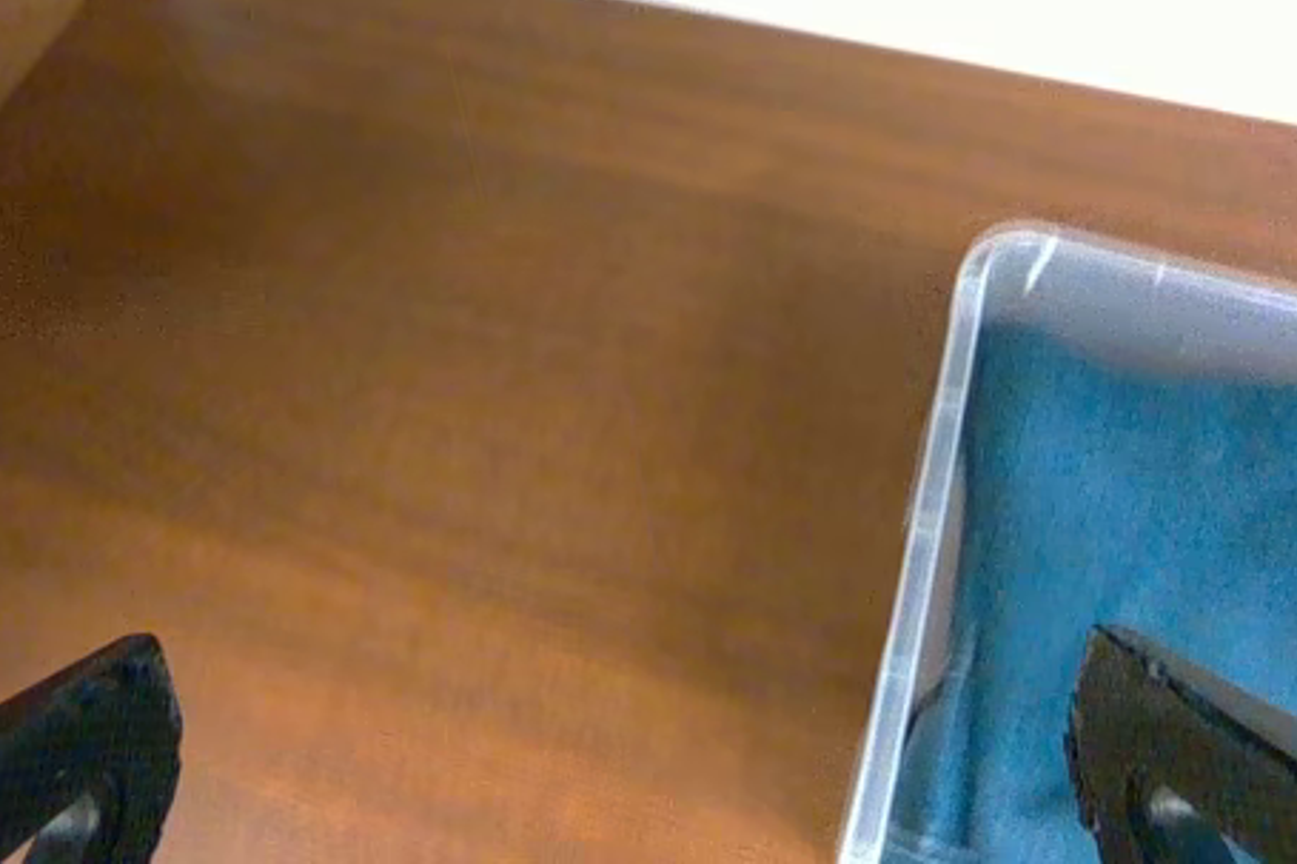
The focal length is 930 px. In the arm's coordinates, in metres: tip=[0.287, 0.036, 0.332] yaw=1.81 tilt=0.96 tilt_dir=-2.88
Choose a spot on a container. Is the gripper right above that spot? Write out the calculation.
Container: pixel (1173, 317)
Going straight down, the gripper lands at: (650, 819)
Error right in the picture: about 0.220 m
Error up in the picture: about 0.185 m
Picture right, in the arm's axes = (cos(yaw), sin(yaw)) = (cos(1.81), sin(1.81)) = (-0.237, 0.972)
Picture up, in the arm's axes = (-sin(yaw), cos(yaw)) = (-0.972, -0.237)
Move = error right * picture right + error up * picture up = 0.220 * (-0.237, 0.972) + 0.185 * (-0.972, -0.237) = (-0.232, 0.170) m
Goal = tip + move = (0.287, 0.036) + (-0.232, 0.170) = (0.055, 0.206) m
Length of the move = sqrt((-0.232)^2 + 0.170^2) = 0.288 m
Lined up (within 0.02 m)? 0.288 >= 0.02, so no
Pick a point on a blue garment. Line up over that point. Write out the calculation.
Blue garment: pixel (1204, 511)
Going straight down, the gripper lands at: (650, 819)
Error right in the picture: about 0.203 m
Error up in the picture: about 0.097 m
Picture right, in the arm's axes = (cos(yaw), sin(yaw)) = (cos(1.81), sin(1.81)) = (-0.237, 0.972)
Picture up, in the arm's axes = (-sin(yaw), cos(yaw)) = (-0.972, -0.237)
Move = error right * picture right + error up * picture up = 0.203 * (-0.237, 0.972) + 0.097 * (-0.972, -0.237) = (-0.142, 0.174) m
Goal = tip + move = (0.287, 0.036) + (-0.142, 0.174) = (0.145, 0.210) m
Length of the move = sqrt((-0.142)^2 + 0.174^2) = 0.225 m
Lined up to begin with (within 0.02 m)? 0.225 >= 0.02, so no
